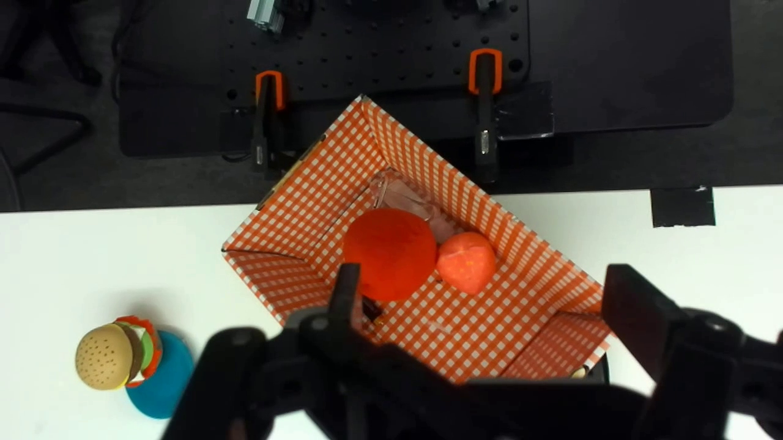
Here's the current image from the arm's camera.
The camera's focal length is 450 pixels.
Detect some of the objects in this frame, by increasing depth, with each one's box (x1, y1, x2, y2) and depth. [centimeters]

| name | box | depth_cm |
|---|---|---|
| red ball | [343, 208, 437, 301] | 35.8 |
| black orange clamp | [468, 48, 503, 183] | 38.8 |
| orange checkered box | [223, 97, 610, 382] | 39.4 |
| black orange clamp | [251, 70, 294, 180] | 42.5 |
| toy hamburger | [75, 315, 162, 391] | 47.1 |
| blue round plate | [126, 331, 194, 419] | 51.7 |

